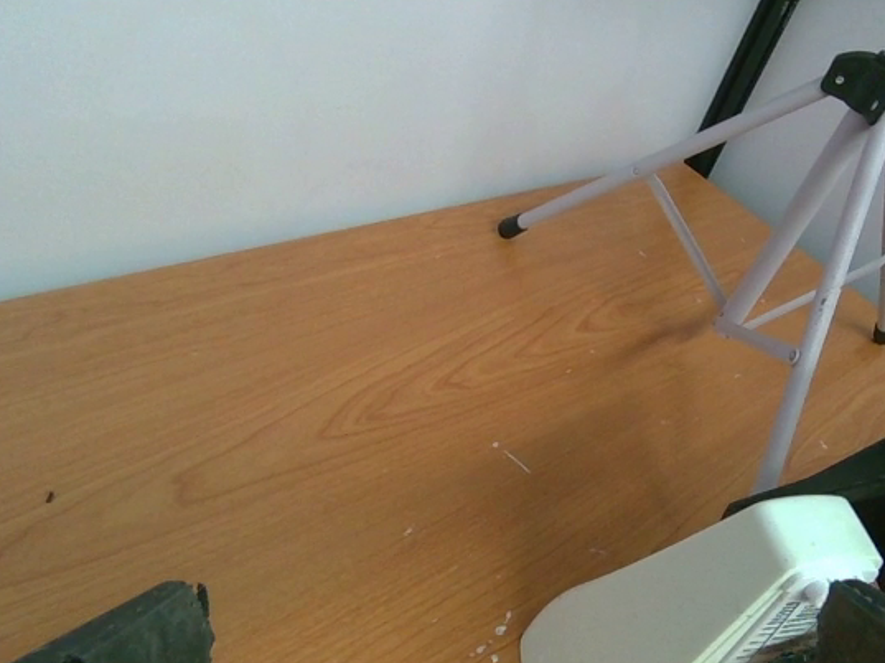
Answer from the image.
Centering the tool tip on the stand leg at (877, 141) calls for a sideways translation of 21.4 cm to the right.
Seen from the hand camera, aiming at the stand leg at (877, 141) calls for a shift up.
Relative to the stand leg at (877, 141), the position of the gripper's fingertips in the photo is lower.
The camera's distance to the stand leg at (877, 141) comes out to 37.1 cm.
